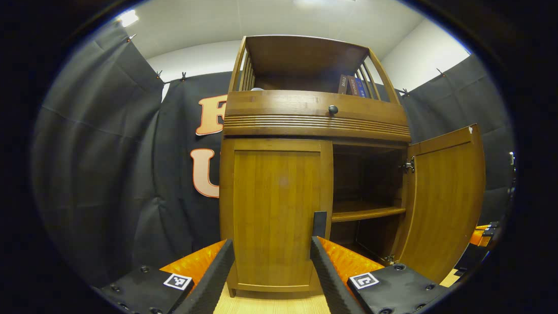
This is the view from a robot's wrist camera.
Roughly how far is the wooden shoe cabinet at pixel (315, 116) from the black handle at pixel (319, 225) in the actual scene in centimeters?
~31cm
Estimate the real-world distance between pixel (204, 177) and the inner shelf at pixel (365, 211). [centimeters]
~86cm
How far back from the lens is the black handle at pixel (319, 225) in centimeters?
~33cm
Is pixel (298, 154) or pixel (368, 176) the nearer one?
pixel (298, 154)
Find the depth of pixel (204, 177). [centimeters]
~89cm
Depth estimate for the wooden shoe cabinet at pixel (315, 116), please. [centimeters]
~41cm
